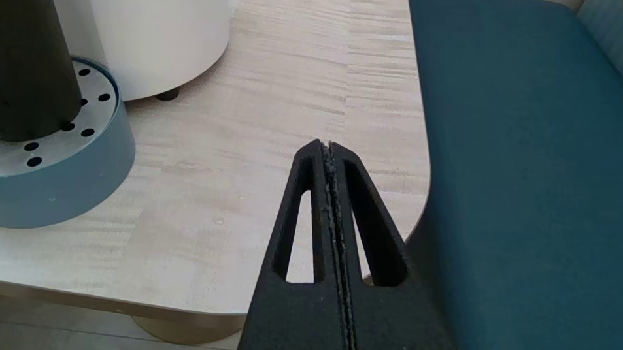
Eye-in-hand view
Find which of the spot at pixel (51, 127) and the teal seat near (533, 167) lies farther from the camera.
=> The teal seat near (533, 167), I'd say.
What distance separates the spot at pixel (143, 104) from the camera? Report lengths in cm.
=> It's roughly 34.6 cm from the lens.
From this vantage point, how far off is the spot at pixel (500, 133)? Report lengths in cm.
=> Around 80.8 cm.
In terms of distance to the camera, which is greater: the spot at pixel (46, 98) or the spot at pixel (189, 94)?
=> The spot at pixel (189, 94) is deeper.
